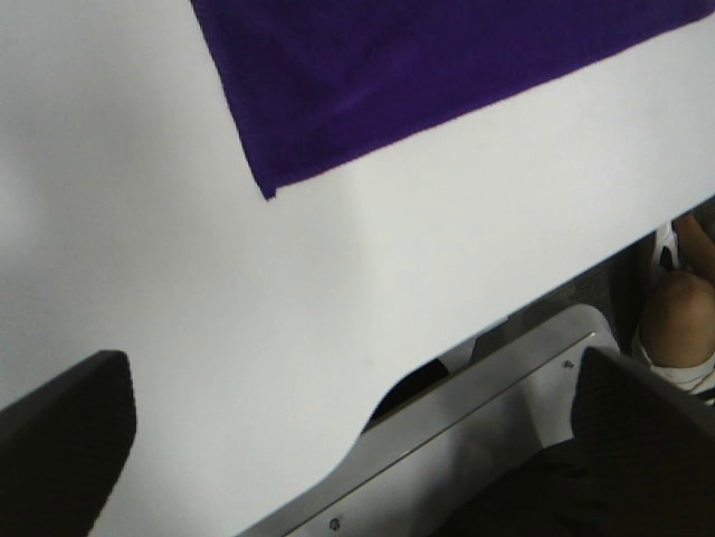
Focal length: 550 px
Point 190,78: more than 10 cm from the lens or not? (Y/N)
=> Y
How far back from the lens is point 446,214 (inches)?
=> Maybe 11.1 in.
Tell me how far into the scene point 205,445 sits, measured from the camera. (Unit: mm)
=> Approximately 233 mm.
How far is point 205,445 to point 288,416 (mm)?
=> About 38 mm apart.
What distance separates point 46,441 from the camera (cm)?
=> Depth: 8.8 cm.
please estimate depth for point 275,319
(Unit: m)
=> Somewhere near 0.243 m.
